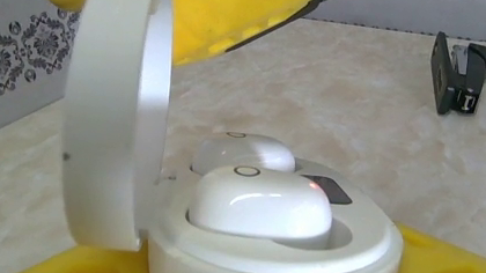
If a flashlight at the lid seen at column 117, row 91 were aimed straight at the earbud seen at column 251, row 201, which way across the photo would its beam point, left or right? Answer: right
If a line-scan sensor read this frame column by column starting from the right edge, which would it capture first, the earbud seen at column 251, row 201 or the lid seen at column 117, row 91? Answer: the earbud
If the photo were rotated 90 degrees clockwise, which would be further left: the earbud seen at column 251, row 201 or the lid seen at column 117, row 91? Answer: the earbud
